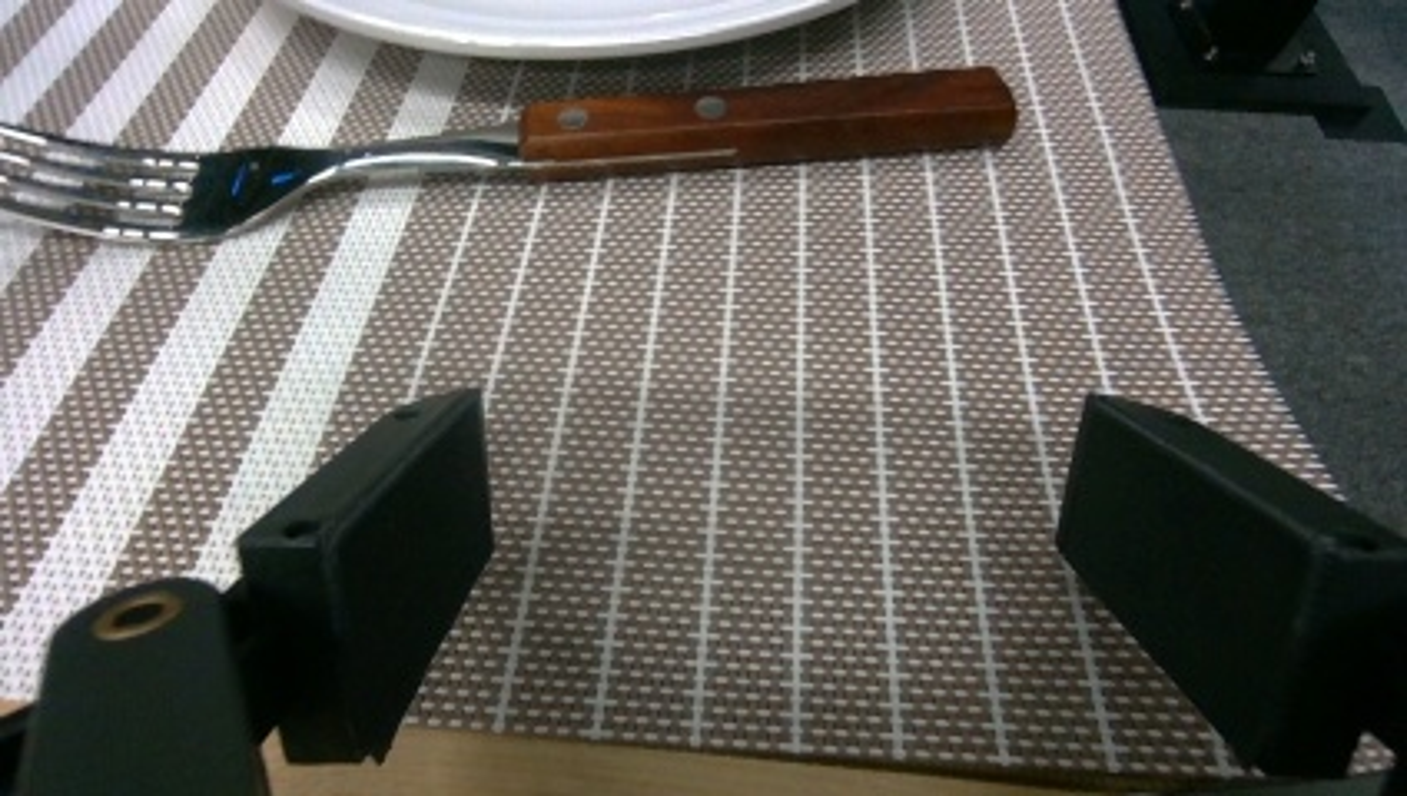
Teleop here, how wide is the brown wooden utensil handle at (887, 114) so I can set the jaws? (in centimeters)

1.4 cm

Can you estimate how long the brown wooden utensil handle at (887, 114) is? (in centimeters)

9.6 cm

